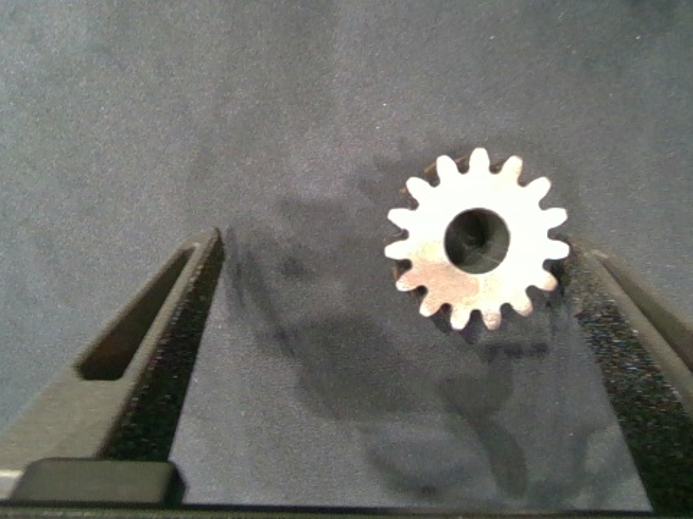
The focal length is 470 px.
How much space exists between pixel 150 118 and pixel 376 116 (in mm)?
63

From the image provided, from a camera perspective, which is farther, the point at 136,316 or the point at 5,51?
the point at 5,51

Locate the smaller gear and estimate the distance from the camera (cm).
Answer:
(477, 240), 12.8 cm

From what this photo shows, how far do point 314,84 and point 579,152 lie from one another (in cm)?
7.6

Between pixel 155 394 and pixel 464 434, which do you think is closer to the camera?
pixel 155 394

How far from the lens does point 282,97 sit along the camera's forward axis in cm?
13.0

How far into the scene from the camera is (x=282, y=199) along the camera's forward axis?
0.436ft

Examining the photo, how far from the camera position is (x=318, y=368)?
139 millimetres

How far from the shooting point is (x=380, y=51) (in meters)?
0.127

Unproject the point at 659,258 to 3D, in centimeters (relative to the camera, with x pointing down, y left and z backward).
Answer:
(0.0, -8.9, -13.1)

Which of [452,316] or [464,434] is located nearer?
[452,316]

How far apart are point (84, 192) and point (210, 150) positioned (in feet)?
0.127

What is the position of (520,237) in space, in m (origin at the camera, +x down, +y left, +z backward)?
(-0.005, -0.040, -0.107)

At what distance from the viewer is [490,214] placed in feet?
0.368

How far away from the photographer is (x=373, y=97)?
5.06 inches

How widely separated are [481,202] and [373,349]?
0.055m

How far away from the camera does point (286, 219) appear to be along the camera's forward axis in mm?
134

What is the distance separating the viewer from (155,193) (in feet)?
0.440
